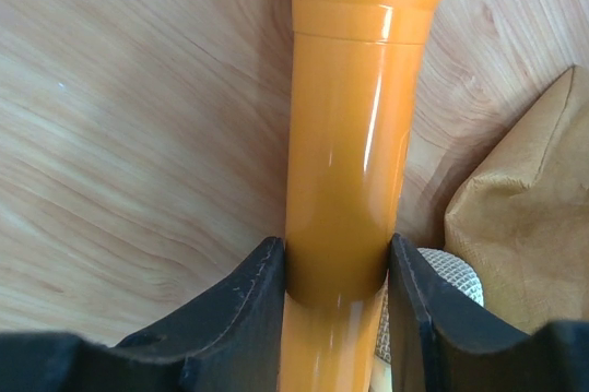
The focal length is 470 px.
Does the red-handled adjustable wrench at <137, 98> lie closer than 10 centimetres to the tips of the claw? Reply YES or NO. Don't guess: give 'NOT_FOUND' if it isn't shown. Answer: NOT_FOUND
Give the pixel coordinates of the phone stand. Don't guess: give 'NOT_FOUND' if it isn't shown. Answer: NOT_FOUND
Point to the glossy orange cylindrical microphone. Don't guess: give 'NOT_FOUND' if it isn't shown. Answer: <356, 95>
